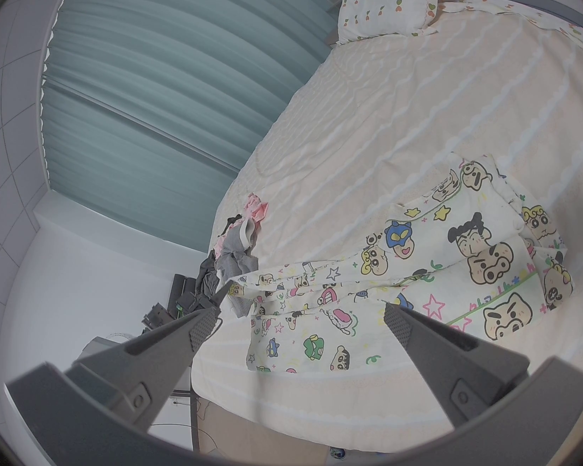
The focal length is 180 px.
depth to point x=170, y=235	2.32 metres.
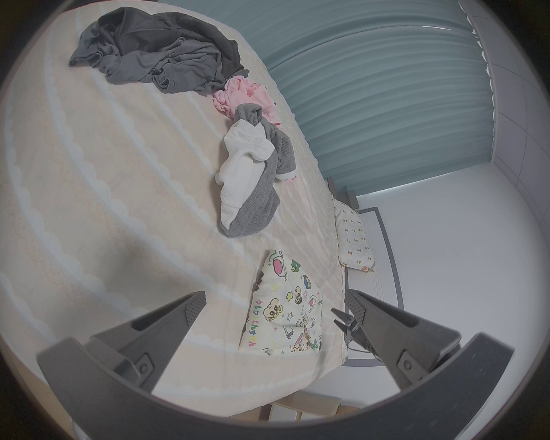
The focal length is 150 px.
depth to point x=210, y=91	0.24 metres.
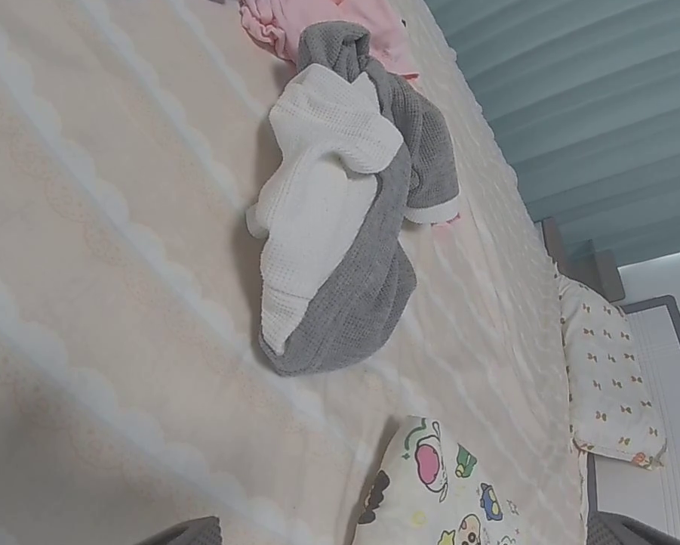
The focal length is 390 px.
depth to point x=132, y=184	0.21 metres.
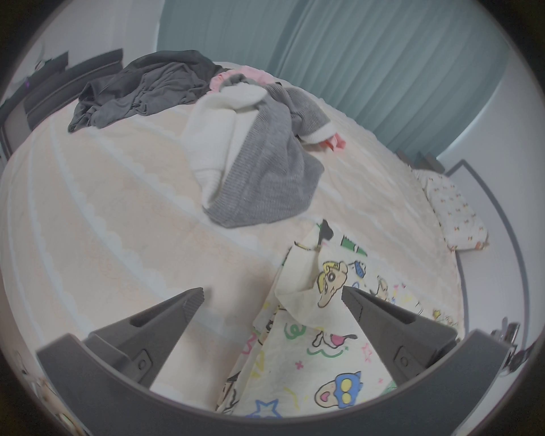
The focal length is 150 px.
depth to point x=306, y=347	0.09 metres.
